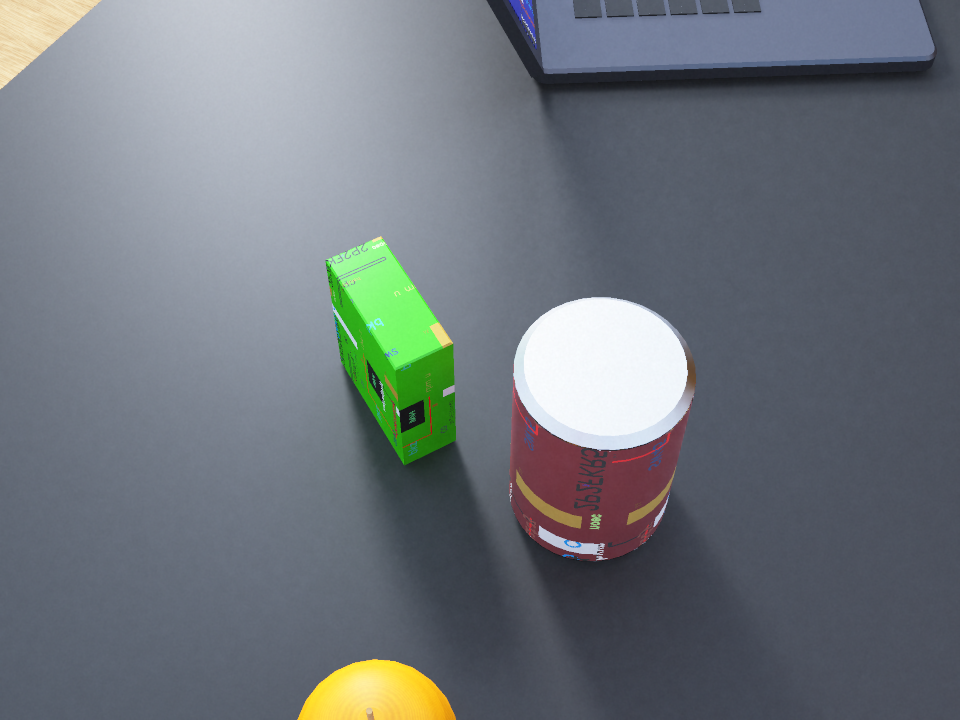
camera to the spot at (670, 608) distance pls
Close to 600 mm.
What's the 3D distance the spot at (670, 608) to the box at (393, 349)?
About 170 mm.
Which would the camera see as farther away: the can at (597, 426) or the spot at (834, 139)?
The spot at (834, 139), by depth.
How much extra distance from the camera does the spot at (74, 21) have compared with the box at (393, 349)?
About 1438 mm.
